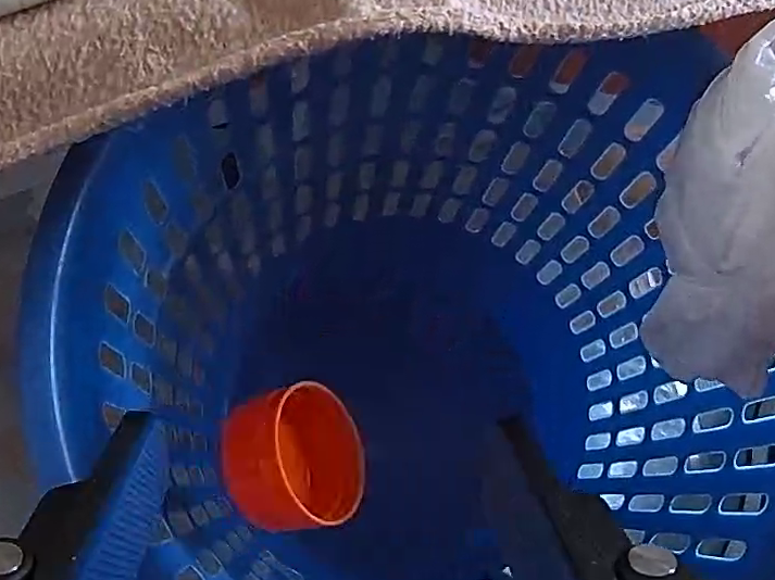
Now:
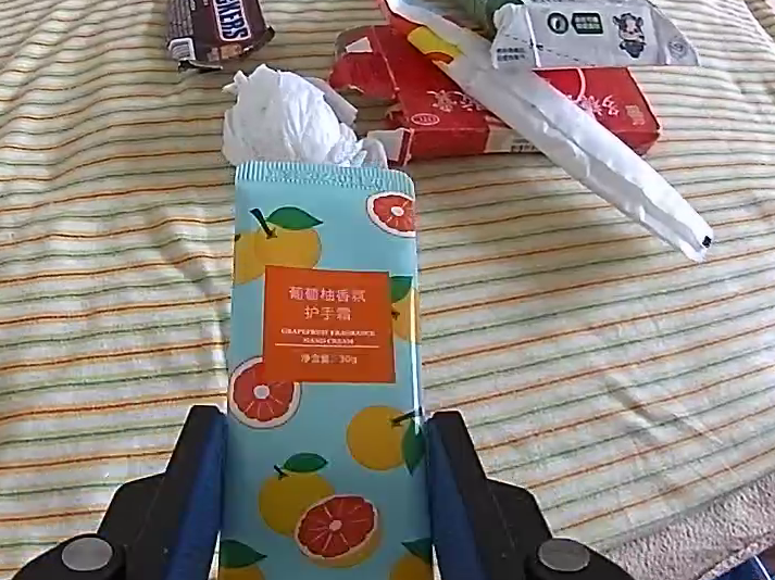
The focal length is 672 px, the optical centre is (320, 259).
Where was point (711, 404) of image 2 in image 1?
out of view
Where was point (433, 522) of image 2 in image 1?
on the gripper
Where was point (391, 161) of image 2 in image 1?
out of view
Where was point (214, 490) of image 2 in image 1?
on the gripper
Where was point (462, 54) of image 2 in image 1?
out of view
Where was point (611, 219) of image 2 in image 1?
out of view
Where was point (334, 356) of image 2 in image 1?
out of view
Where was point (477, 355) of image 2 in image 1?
out of view
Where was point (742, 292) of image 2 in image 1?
out of view
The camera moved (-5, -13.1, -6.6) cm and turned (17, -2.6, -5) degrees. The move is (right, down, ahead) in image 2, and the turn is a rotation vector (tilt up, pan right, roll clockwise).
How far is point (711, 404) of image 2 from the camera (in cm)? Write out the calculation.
Same point in image 1: out of view, so can't triangulate
Estimated depth: about 23.6 cm
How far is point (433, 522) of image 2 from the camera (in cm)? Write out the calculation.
Same point in image 1: it moves with the camera, so can't triangulate
Estimated depth: about 10.5 cm
